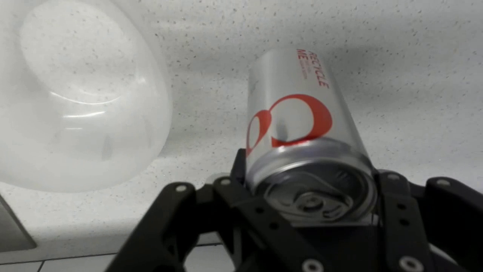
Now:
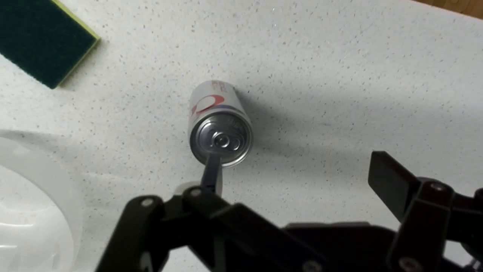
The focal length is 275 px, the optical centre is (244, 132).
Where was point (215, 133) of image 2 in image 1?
moved
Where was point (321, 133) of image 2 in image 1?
out of view
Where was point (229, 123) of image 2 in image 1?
moved
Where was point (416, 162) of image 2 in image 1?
out of view
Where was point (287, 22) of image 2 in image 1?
out of view
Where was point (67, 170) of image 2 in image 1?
[134, 23]
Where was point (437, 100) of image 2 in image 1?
out of view
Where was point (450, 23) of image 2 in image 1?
out of view
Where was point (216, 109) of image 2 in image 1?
moved
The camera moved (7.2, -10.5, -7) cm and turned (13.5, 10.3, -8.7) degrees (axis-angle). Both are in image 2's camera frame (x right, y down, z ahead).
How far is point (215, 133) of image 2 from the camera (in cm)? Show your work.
Same point in image 1: it moved, so can't triangulate
Depth ≈ 22.8 cm
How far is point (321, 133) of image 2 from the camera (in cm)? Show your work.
Same point in image 1: out of view, so can't triangulate
Depth ≈ 36.4 cm
